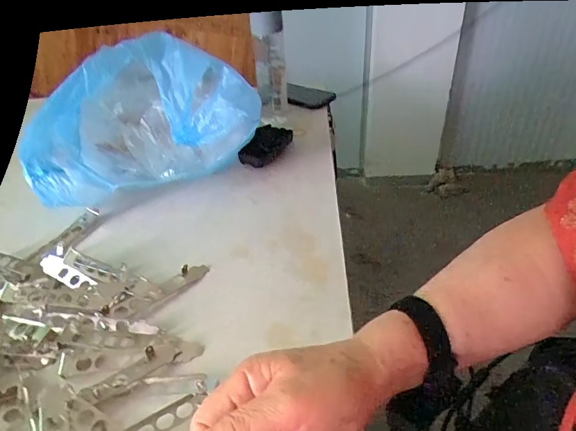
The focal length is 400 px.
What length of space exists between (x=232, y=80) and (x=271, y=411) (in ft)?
1.45

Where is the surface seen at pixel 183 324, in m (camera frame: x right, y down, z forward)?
(-0.100, 0.105, 0.383)

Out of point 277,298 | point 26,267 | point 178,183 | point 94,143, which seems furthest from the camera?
point 94,143

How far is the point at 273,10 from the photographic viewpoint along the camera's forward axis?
62.1 cm

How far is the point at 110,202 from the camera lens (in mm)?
535

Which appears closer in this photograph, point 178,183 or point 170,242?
point 170,242

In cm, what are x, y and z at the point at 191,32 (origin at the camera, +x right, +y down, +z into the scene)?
(-36.7, -70.0, 152.1)

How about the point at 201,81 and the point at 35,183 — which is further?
the point at 201,81

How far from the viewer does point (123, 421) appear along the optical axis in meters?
0.31

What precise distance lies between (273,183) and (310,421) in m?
0.38

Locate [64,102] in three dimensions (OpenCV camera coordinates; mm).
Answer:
(-331, -167, 591)

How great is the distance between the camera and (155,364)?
0.35 metres

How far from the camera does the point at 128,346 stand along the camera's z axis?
370 millimetres

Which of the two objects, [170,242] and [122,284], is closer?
[122,284]

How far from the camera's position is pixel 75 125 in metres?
0.60

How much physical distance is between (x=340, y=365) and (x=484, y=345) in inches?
4.94

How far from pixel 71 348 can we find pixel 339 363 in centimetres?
25.8

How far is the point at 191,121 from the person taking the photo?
54.3 centimetres

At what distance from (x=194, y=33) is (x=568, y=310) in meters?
1.53

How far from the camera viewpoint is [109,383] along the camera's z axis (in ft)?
1.11

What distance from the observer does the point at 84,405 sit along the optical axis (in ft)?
1.04

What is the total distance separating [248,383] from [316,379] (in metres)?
0.05

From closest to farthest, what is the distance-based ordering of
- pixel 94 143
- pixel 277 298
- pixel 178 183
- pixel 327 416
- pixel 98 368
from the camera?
pixel 327 416, pixel 98 368, pixel 277 298, pixel 178 183, pixel 94 143
